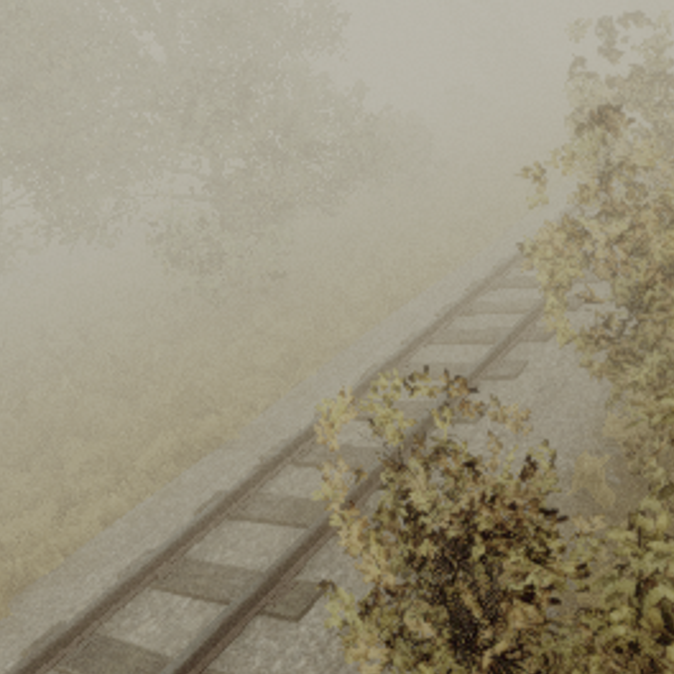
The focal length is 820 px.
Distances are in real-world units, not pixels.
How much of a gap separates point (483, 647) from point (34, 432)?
12.2 meters

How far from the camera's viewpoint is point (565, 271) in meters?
6.79

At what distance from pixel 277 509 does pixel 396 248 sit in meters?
10.8

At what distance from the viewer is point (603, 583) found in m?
4.80

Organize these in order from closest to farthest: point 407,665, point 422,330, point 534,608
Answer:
point 534,608, point 407,665, point 422,330

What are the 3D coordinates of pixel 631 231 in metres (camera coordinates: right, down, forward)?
(2.34, -0.84, 6.24)

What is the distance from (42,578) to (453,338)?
5.85 metres

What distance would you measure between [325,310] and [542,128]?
53.8 ft

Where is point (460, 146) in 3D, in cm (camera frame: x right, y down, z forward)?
(506, -774, 3207)

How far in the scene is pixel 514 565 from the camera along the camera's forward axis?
13.8 ft

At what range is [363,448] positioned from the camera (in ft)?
32.6

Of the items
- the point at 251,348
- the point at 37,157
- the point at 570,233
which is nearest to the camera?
the point at 570,233

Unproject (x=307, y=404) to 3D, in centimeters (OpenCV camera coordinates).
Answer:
(-36, 84, 1222)

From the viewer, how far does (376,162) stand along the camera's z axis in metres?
20.6

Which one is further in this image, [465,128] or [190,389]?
[465,128]

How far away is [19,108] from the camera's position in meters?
17.0

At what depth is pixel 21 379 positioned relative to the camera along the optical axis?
18718 millimetres

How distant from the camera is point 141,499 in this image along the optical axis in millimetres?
12337

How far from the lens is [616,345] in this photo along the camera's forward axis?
7.08 metres

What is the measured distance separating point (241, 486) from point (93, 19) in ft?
42.9

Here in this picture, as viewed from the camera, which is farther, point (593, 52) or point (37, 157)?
point (593, 52)

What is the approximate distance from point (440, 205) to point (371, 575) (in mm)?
18746

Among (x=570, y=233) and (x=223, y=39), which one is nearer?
(x=570, y=233)
